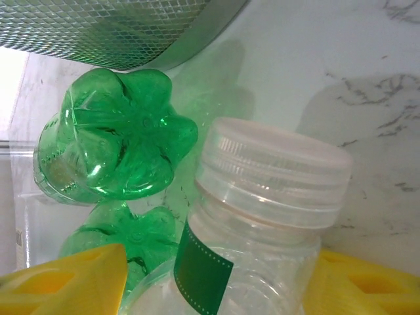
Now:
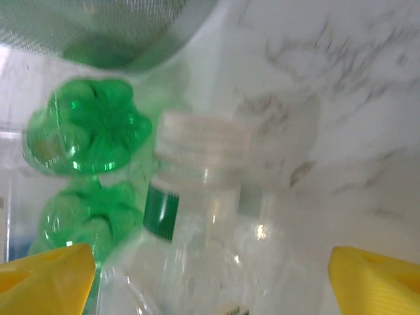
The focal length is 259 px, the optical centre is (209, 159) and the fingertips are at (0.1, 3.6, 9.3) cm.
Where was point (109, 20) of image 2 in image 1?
out of view
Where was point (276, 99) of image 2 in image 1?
[413, 80]
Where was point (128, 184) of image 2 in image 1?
[165, 210]
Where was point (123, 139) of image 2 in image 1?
[162, 151]
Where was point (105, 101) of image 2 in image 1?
[138, 99]
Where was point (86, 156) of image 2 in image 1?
[114, 177]
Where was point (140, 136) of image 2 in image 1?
[182, 145]
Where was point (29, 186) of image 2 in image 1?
[48, 215]
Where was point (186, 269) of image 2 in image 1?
out of view
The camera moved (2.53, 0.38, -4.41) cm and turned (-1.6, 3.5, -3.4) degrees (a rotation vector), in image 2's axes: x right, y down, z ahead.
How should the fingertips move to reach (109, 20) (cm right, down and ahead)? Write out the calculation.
Match in image 1: out of view, so can't triangulate
Depth ~ 13.1 cm
Right of the camera = (x - centre x) * depth / focal length = (109 - 209) * 13.1 / 259 = -5.1 cm
Down from the camera = (y - centre y) * depth / focal length = (20 - 159) * 13.1 / 259 = -7.0 cm
Offset = (right, down, depth) - fingertips = (-5.1, -7.0, 13.1) - (0.1, 3.6, 9.3) = (-5.2, -10.6, 3.8) cm
Between the fingers? no
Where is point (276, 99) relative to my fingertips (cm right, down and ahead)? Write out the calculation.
Match in image 1: (413, 80)
Lens distortion: small
Corrected for the turn = (413, 80) rotated by (1.6, -3.5, 3.4) degrees = (394, 87)
Shift in x = 394 - 276 = 118 px
Pixels from centre = 394 - 209 = 185 px
Depth = (focal length * move right - pixels from centre * move ahead) / shift = (259 * 2.53 - 185 * (-4.41)) / 118 = (655.27 - (-815.85)) / 118 = 1471.12 / 118 = 12.5 cm
Right of the camera = (x - centre x) * depth / focal length = (276 - 209) * 12.5 / 259 = 3.2 cm
Down from the camera = (y - centre y) * depth / focal length = (99 - 159) * 12.5 / 259 = -2.9 cm
Offset = (right, down, depth) - fingertips = (3.2, -2.9, 12.5) - (0.1, 3.6, 9.3) = (3.1, -6.5, 3.2) cm
Between the fingers? no
